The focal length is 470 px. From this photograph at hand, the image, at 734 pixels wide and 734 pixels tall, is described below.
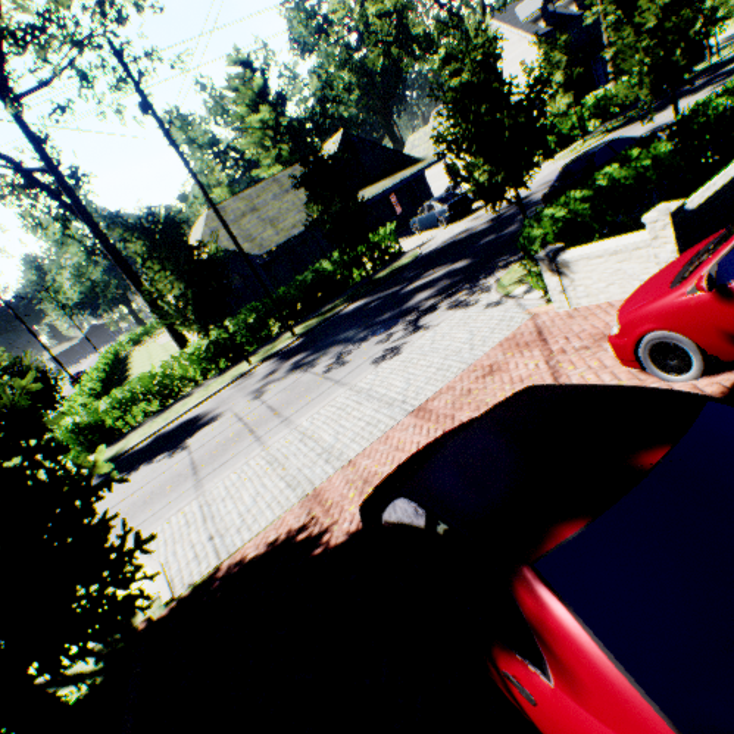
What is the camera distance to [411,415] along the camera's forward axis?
31.4ft

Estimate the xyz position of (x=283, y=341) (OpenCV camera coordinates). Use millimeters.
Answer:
(-3791, -1076, 22085)

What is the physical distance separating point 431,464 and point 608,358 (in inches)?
189

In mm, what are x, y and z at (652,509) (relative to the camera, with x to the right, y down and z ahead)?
(1184, 592, 1832)

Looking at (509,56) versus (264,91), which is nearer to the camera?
(509,56)

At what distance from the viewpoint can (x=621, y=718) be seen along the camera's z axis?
1.47m

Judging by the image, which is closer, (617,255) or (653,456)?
(653,456)

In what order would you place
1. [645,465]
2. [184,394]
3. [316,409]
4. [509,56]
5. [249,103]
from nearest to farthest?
[645,465] < [316,409] < [184,394] < [509,56] < [249,103]

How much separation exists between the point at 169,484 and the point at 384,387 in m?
6.74

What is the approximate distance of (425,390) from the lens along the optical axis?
33.7 ft

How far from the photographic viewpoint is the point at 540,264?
974 centimetres

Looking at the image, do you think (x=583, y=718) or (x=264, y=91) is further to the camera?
(x=264, y=91)

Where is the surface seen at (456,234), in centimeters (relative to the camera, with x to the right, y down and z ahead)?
(463, -668, 2437)

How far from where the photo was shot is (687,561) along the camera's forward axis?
1636 millimetres

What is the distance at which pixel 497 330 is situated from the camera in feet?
36.6

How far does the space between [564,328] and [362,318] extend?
1078 cm

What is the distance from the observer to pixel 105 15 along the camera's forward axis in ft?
64.6

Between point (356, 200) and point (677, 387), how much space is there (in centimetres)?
1892

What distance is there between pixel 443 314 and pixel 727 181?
304 inches

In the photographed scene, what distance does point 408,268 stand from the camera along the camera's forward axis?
75.8ft

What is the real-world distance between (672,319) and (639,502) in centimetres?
369

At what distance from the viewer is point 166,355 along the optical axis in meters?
42.4

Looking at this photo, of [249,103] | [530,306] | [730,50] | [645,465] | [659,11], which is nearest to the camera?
[645,465]
